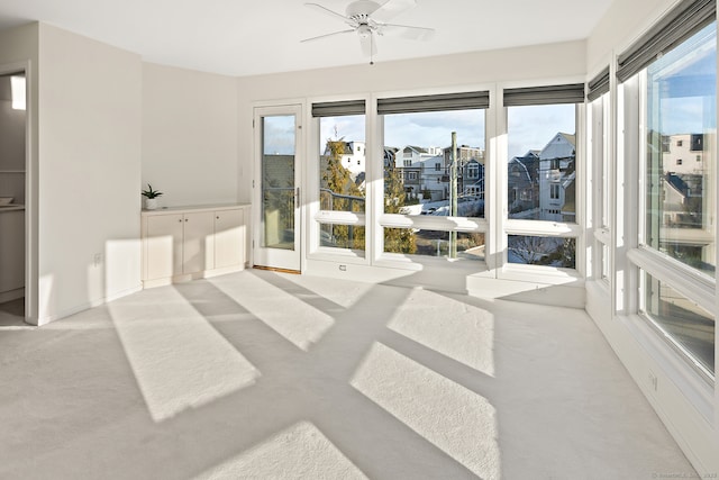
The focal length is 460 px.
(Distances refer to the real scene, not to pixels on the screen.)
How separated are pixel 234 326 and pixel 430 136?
2980mm

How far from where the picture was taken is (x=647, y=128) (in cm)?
303

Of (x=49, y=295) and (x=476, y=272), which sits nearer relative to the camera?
(x=49, y=295)

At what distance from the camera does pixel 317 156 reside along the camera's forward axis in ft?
19.2

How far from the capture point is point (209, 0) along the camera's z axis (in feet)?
11.3

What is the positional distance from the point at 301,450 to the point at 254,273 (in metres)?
3.95

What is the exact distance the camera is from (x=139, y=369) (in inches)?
116

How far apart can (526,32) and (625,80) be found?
1.32 metres

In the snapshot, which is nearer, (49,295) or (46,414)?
(46,414)

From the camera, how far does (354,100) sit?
541 centimetres

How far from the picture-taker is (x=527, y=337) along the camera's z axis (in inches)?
142

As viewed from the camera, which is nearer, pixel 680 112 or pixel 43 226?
pixel 680 112

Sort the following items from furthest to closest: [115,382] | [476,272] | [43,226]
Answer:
[476,272] > [43,226] > [115,382]

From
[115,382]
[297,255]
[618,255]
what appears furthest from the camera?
[297,255]

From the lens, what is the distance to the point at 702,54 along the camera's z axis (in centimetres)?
225

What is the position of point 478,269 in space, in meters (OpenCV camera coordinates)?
(1.26, 0.31, 4.92)

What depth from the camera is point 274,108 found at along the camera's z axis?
5.91 metres

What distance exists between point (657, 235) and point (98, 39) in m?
4.89

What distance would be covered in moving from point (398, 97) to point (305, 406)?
147 inches

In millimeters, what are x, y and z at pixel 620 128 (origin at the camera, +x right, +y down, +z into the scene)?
(1877, -799, 3316)

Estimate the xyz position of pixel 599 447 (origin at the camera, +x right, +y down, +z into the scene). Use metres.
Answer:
(1.10, 0.95, 2.11)

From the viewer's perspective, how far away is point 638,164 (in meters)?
3.12

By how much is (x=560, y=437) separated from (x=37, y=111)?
4417mm
